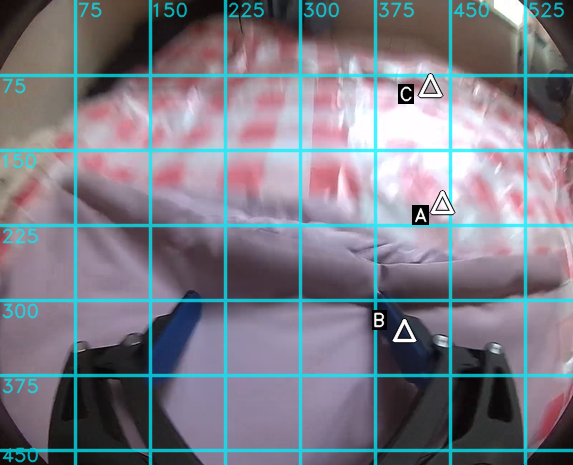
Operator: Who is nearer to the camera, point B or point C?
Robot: Point B
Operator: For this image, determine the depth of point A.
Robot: Roughly 7.2 inches
